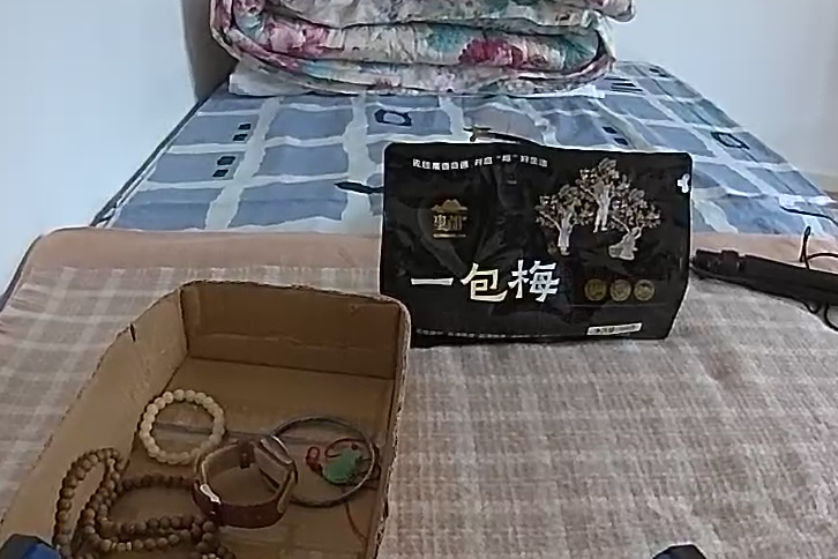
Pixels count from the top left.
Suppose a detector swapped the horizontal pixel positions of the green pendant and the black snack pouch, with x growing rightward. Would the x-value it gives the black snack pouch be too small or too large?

too small

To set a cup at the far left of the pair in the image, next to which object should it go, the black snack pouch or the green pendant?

the green pendant

